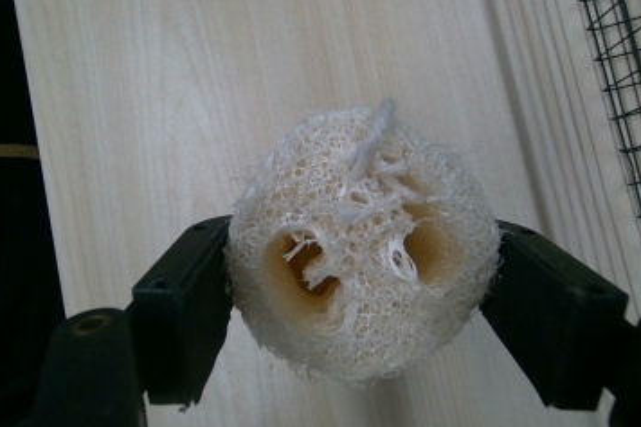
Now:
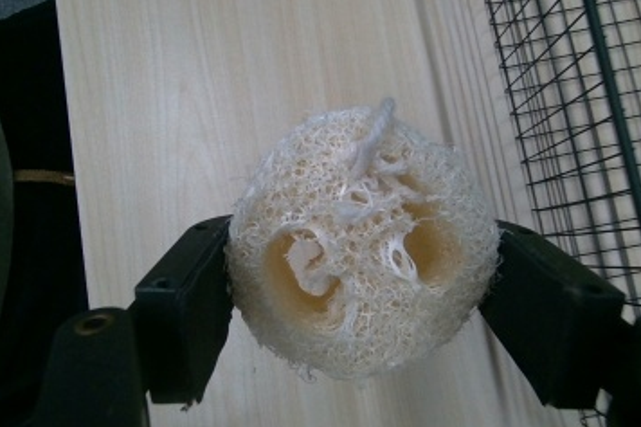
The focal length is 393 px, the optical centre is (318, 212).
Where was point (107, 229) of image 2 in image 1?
[79, 199]
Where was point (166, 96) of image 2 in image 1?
[145, 30]
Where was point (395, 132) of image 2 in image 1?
moved
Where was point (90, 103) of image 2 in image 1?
[52, 44]
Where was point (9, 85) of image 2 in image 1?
out of view
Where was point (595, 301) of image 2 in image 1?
on the gripper
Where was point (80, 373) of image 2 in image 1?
on the gripper
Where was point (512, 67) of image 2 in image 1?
out of view
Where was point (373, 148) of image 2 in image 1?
moved
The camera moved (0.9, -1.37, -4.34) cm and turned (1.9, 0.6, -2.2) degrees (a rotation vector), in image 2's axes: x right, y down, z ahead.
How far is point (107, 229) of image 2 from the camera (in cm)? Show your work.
Match in image 1: (79, 199)
Lens distortion: small
Without the rotation = (79, 199) rotated by (-1.9, -0.6, 2.2) degrees = (74, 203)
Parallax in x = 74 - 107 = -33 px
Pixels from centre = 74 - 318 = -244 px
Depth = (focal length * move right - pixels from centre * move ahead) / parallax = (393 * 0.9 - (-244) * (-4.34)) / (-33) = (353.7 - 1058.96) / (-33) = -705.26 / (-33) = 21.4 cm
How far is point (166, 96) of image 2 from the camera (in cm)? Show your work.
Match in image 1: (145, 30)
Lens distortion: small
Without the rotation = (145, 30) rotated by (-1.9, -0.6, 2.2) degrees = (149, 38)
Parallax in y = 38 - 96 = -58 px
Pixels from centre = 38 - 212 = -174 px
Depth = (focal length * move down - pixels from centre * move ahead) / parallax = (393 * (-1.37) - (-174) * (-4.34)) / (-58) = (-538.41 - 755.16) / (-58) = -1293.57 / (-58) = 22.3 cm
